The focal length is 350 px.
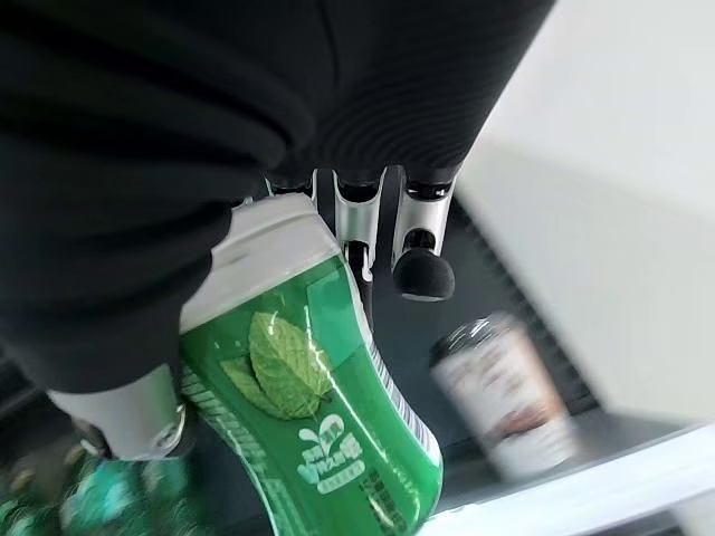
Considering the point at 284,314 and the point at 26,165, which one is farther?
the point at 284,314

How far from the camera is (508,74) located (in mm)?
63

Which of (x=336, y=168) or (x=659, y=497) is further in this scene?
(x=659, y=497)

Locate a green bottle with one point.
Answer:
(307, 413)

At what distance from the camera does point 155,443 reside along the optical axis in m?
0.08

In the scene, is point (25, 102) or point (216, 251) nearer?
point (25, 102)

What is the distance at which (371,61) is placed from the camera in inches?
2.01

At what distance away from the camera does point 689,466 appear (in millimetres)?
185

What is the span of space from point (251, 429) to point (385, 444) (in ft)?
0.11

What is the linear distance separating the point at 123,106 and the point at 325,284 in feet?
0.16

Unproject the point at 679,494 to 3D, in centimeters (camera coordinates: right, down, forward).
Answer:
(17.4, 10.7, 17.7)

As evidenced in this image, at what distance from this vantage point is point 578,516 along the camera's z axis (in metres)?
0.19

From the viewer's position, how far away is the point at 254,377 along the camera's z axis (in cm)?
7.6

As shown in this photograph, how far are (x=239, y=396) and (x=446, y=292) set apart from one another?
8.7cm

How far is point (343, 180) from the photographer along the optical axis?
127 mm

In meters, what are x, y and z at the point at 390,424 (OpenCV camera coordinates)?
(0.012, 0.035, 0.088)

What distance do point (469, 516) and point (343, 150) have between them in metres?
0.24

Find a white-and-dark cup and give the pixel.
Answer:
[503,398]

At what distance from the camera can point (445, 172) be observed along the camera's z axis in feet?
0.35
